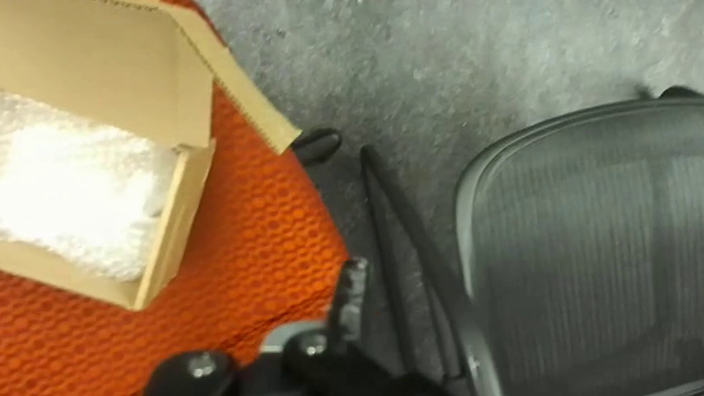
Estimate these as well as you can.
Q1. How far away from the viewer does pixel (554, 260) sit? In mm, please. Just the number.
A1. 806

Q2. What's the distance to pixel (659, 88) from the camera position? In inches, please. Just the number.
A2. 47.2

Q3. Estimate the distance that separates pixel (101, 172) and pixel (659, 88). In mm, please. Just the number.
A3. 1039

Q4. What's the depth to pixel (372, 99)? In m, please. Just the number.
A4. 1.167

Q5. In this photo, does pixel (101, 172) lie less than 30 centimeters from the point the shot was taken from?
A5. No.

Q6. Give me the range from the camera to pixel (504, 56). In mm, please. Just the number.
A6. 1167

